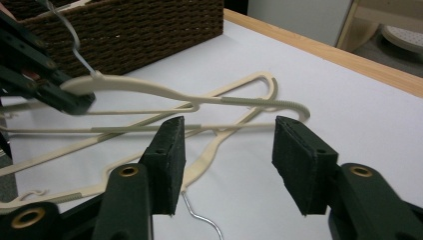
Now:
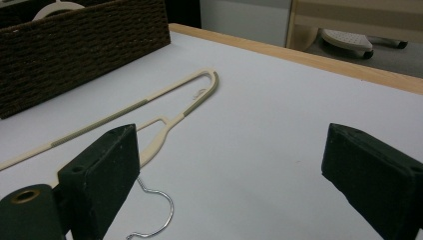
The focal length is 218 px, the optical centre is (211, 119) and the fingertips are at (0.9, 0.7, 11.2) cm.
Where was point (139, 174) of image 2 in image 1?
[186, 193]
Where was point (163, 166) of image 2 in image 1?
[212, 188]
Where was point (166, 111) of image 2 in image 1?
[217, 119]
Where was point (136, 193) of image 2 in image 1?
[182, 215]
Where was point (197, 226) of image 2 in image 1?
out of view
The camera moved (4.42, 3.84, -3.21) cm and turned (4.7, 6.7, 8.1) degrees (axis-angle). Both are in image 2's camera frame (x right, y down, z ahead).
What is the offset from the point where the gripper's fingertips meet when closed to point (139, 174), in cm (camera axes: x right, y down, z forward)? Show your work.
Match in image 1: (186, 193)
Lens distortion: small
Without the rotation = (186, 193) rotated by (-4.7, -6.7, -8.1) degrees = (171, 220)
Shift in y = 220 − 174 = 46 px
Pixels from centre = 220 − 119 = 101 px
Depth = (focal length × move down − pixels from centre × move ahead) / shift = (218 × 3.84 − 101 × (-3.21)) / 46 = (837.12 − (-324.21)) / 46 = 1161.33 / 46 = 25.2 cm
Right of the camera = (x − centre x) × depth / focal length = (139 − 211) × 25.2 / 218 = -8.3 cm
Down from the camera = (y − centre y) × depth / focal length = (174 − 119) × 25.2 / 218 = 6.4 cm
From the fingertips = (right, down, depth) − fingertips = (-8.3, 6.4, 25.2) − (0.9, 0.7, 11.2) = (-9.2, 5.7, 14.0) cm
Between the fingers? no
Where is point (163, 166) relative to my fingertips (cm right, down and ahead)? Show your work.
Match in image 1: (212, 188)
Lens distortion: small
Without the rotation = (212, 188) rotated by (-4.7, -6.7, -8.1) degrees = (197, 209)
Shift in y = 209 − 166 = 43 px
Pixels from centre = 209 − 119 = 90 px
Depth = (focal length × move down − pixels from centre × move ahead) / shift = (218 × 3.84 − 90 × (-3.21)) / 43 = (837.12 − (-288.9)) / 43 = 1126.02 / 43 = 26.2 cm
Right of the camera = (x − centre x) × depth / focal length = (163 − 211) × 26.2 / 218 = -5.8 cm
Down from the camera = (y − centre y) × depth / focal length = (166 − 119) × 26.2 / 218 = 5.6 cm
From the fingertips = (right, down, depth) − fingertips = (-5.8, 5.6, 26.2) − (0.9, 0.7, 11.2) = (-6.7, 4.9, 15.0) cm
Between the fingers? no
